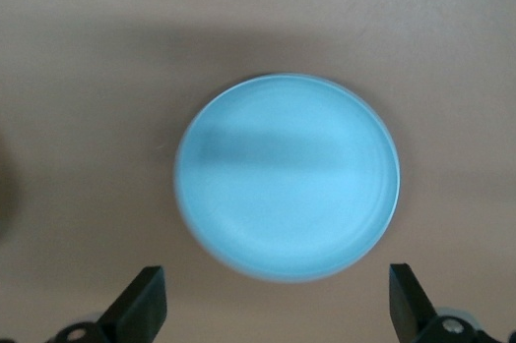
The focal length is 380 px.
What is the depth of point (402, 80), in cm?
33.4
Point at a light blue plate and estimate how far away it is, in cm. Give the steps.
Pixel: (287, 171)
Edge pixels: (175, 178), (398, 178)
Size in pixels = 398 - 175 = 223 px
Physical size ≈ 20.7 cm
Distance from the camera = focal length × physical size / size in pixels = 380 × 20.7 / 223 = 35.3 cm
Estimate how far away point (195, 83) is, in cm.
33.9
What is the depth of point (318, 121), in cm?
34.4
